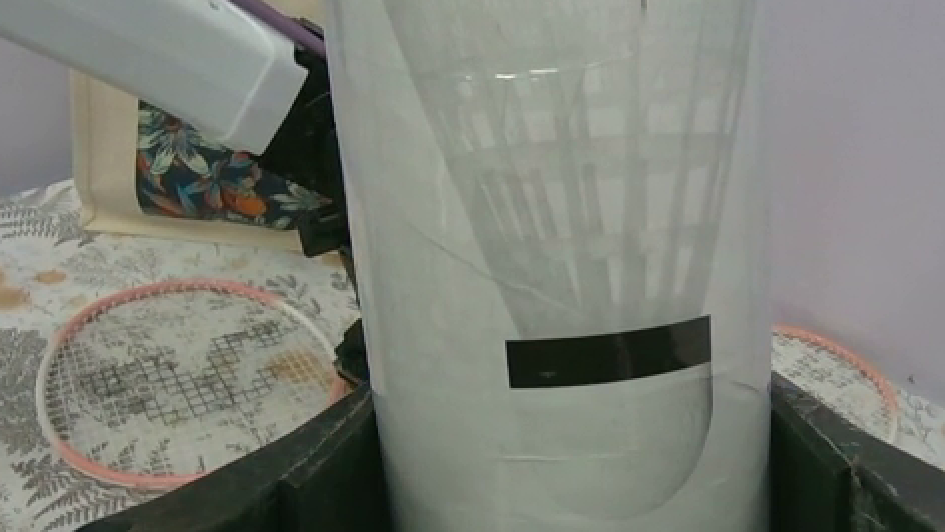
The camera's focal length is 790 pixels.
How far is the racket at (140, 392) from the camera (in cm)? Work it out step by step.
True span ~ 20.4 cm
Opposite edges: (48, 437), (302, 315)
Span in pixels = sqrt((302 - 48)**2 + (437 - 315)**2) = 282 px
Distance = focal length * true span / span in pixels = 790 * 20.4 / 282 = 57.1 cm
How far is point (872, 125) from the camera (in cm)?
67.3
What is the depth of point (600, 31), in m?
0.08
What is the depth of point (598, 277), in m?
0.09
